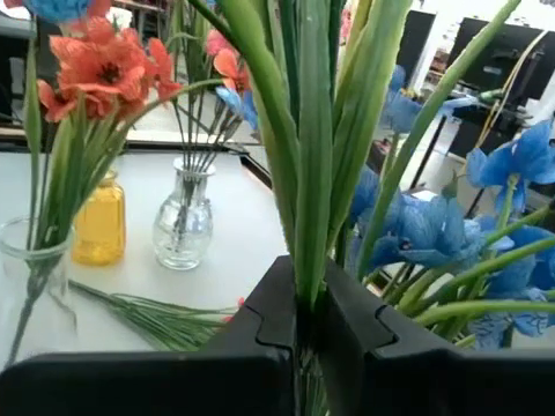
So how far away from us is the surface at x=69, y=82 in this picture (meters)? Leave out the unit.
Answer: 0.185
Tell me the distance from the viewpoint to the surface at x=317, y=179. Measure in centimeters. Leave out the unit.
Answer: 8.5
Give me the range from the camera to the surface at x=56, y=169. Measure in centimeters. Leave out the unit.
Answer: 22.6
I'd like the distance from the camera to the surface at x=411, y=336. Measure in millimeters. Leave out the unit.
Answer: 62
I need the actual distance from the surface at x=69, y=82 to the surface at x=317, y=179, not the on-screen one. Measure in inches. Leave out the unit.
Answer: 6.4
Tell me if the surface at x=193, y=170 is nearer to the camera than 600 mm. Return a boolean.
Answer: True
